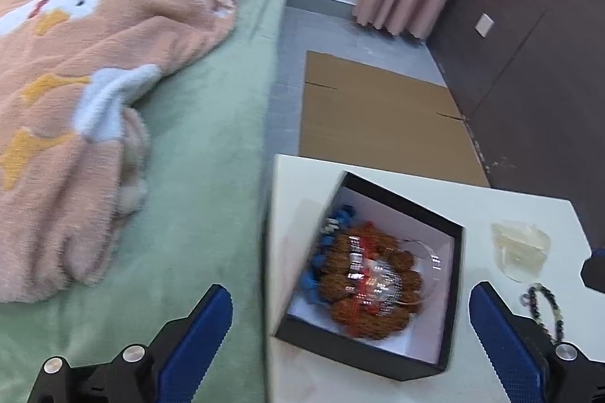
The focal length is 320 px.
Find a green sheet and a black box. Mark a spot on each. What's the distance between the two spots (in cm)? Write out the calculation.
Green sheet: pixel (195, 235), depth ≈ 23.2 cm
Black box: pixel (423, 225), depth ≈ 25.1 cm
Gap in the image plane ≈ 17.9 cm
Depth gap = 25.1 − 23.2 = 1.9 cm
Straight-line distance = √(gap in the image plane² + depth gap²) = √(17.9² + 1.9²) = 18.0 cm
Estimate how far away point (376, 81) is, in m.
1.272
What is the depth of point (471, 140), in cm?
124.5
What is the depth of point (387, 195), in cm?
24.1
